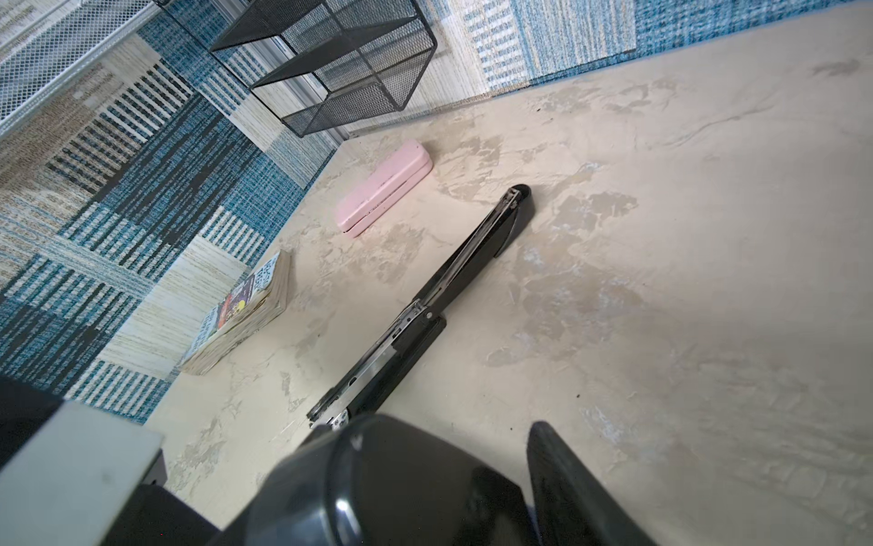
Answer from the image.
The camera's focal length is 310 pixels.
**What is the maximum extent of the pink case? Answer in a sentence.**
End to end, the pink case spans about 15.8 cm.

